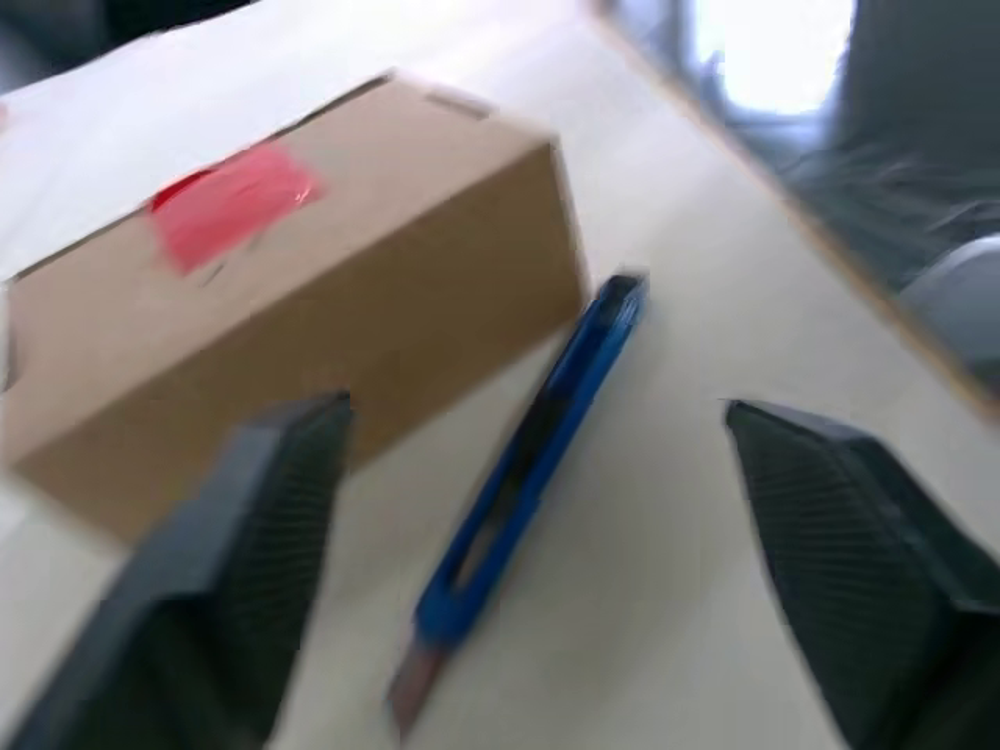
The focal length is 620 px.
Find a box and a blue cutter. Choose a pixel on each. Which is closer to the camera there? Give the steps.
Box: pixel (383, 250), depth ≈ 14.1 cm
Blue cutter: pixel (557, 399), depth ≈ 17.2 cm
Comparison: 14.1 < 17.2
Answer: box
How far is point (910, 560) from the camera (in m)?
0.061
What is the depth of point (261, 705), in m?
0.066
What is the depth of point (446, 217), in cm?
14.6
